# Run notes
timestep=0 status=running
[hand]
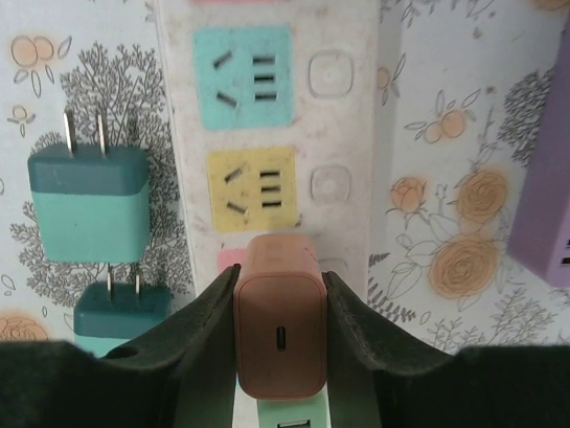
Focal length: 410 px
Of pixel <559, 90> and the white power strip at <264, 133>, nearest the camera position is the white power strip at <264, 133>.
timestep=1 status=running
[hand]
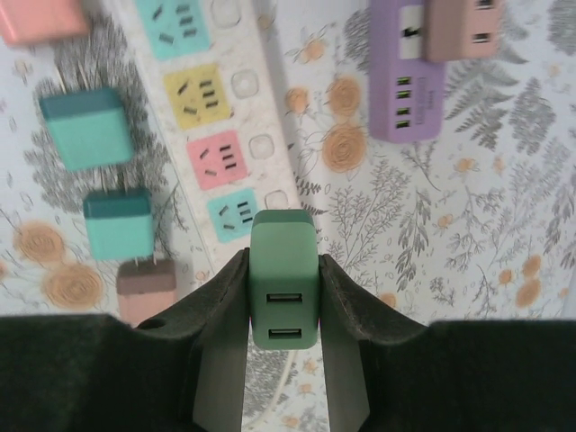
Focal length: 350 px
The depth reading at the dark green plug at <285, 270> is 12.2 centimeters.
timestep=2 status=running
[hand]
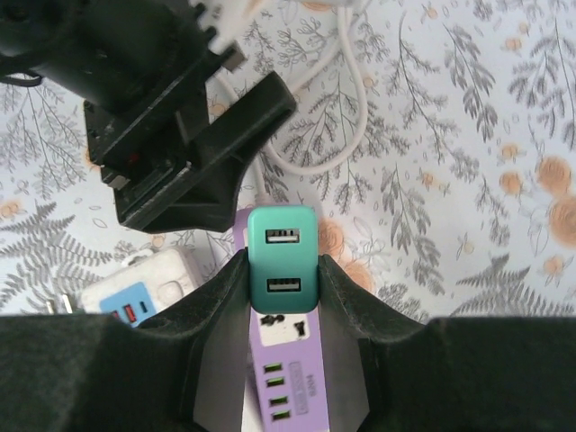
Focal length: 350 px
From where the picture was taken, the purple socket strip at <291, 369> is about 24.0 centimeters away.
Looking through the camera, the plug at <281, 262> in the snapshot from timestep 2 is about 12.9 centimeters away.
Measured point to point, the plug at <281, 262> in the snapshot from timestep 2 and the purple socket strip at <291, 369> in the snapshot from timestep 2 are 14.2 centimeters apart.
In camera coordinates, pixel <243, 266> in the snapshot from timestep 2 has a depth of 12.3 centimeters.
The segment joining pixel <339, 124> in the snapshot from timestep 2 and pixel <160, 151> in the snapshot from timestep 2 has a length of 17.2 centimeters.
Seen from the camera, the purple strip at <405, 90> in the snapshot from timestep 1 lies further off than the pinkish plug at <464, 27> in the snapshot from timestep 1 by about 5.1 centimeters.
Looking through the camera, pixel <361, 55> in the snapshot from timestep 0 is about 14.9 centimeters away.
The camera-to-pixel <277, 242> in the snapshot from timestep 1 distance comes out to 13.0 centimeters.
